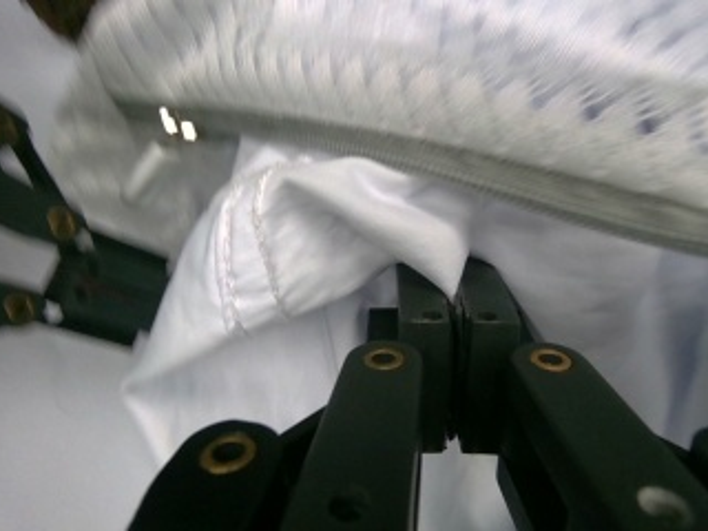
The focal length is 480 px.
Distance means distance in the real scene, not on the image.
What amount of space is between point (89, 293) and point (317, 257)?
5.7 centimetres

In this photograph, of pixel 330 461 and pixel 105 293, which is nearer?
pixel 330 461

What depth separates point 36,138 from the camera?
0.19 metres

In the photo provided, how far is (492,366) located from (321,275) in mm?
43

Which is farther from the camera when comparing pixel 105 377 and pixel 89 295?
pixel 105 377

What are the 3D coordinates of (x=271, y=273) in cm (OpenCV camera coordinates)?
(-1.7, 0.2, 10.3)

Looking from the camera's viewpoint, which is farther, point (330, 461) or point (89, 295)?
point (89, 295)

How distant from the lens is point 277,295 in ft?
0.34

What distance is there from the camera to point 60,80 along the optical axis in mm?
199

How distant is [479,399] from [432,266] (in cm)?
2.7

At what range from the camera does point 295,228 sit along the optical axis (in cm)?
10.4

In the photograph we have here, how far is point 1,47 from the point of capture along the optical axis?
0.20 m

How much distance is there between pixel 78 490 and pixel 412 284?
0.13 m

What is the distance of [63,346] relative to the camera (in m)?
0.17

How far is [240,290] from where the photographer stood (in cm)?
10.4

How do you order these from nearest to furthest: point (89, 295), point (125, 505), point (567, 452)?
point (567, 452) → point (89, 295) → point (125, 505)

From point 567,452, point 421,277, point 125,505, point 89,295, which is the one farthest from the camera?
point 125,505

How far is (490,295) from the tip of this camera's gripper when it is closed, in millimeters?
25

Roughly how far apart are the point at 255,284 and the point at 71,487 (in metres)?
0.11

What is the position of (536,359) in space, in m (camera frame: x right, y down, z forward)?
(0.027, 0.014, 0.070)

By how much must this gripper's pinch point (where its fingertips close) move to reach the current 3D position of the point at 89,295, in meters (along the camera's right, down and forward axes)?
(-0.082, 0.001, 0.009)

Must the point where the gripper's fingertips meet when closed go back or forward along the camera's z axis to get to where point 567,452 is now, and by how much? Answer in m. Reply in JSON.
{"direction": "back", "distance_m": 0.059}

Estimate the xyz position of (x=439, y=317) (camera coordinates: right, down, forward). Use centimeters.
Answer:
(1.5, 0.9, 8.4)

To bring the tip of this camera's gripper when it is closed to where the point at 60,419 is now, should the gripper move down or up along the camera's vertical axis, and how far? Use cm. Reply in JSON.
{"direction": "down", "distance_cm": 4.3}

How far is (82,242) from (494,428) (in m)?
0.10

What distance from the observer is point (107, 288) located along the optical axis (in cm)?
12.2

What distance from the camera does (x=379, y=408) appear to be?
2.43 inches
